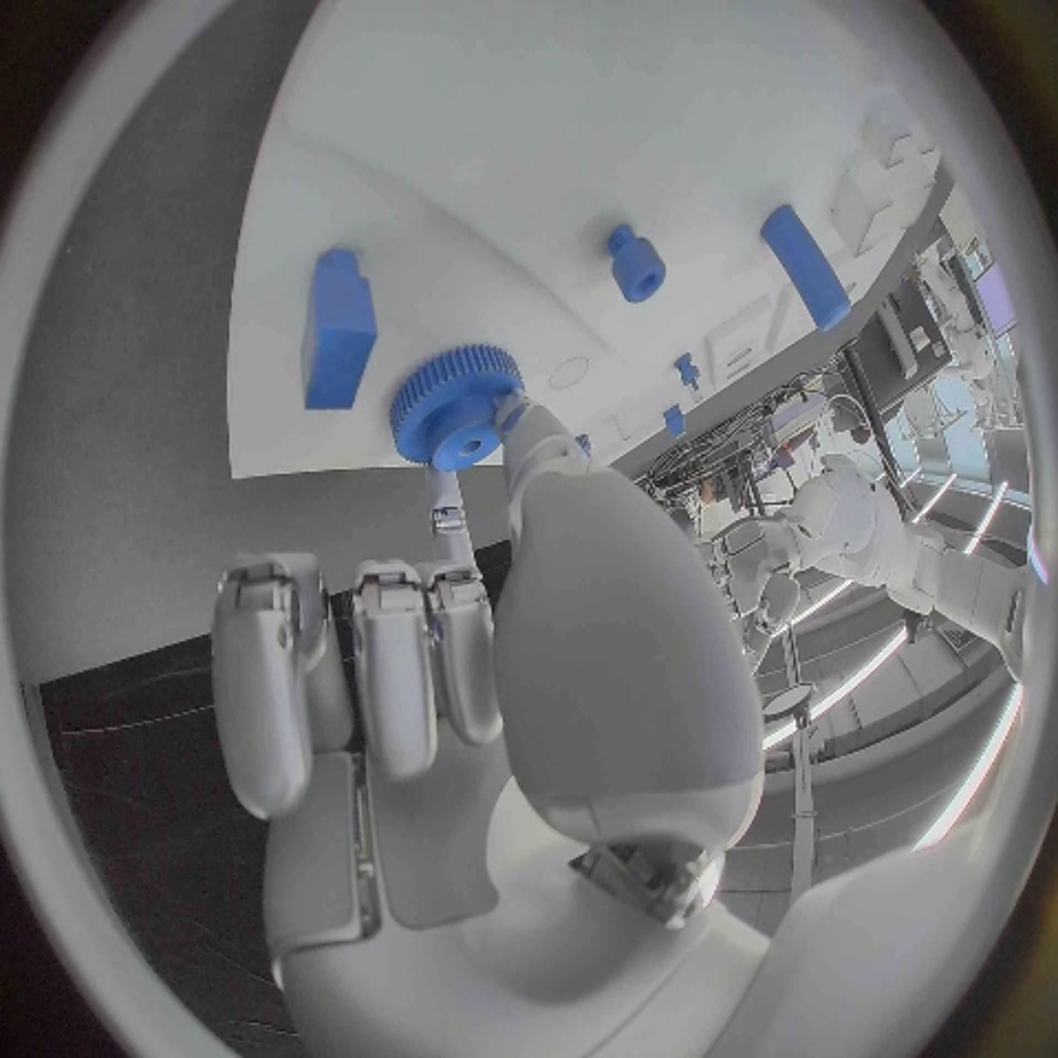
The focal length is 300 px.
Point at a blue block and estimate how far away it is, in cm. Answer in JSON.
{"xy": [336, 329], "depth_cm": 4.5}
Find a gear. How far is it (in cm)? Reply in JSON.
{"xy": [457, 411], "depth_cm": 10.8}
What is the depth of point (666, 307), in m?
0.10
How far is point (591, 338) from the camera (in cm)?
12.6
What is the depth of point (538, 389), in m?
0.15
